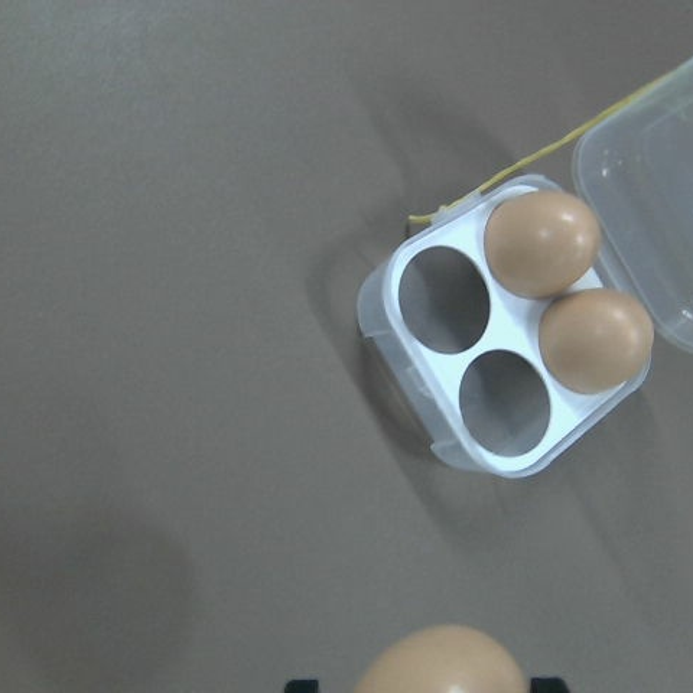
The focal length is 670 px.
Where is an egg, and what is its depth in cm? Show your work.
Location: (542, 238)
Edge pixels: (487, 257), (599, 229)
Span in the image = sqrt((599 - 487)**2 + (257 - 229)**2) = 115 px
Actual span ~ 4.3 cm
Distance from the camera = focal length * actual span / span in the image = 670 * 4.3 / 115 = 25.1 cm
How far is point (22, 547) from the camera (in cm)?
21.9
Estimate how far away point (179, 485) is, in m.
0.241
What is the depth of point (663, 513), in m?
0.323
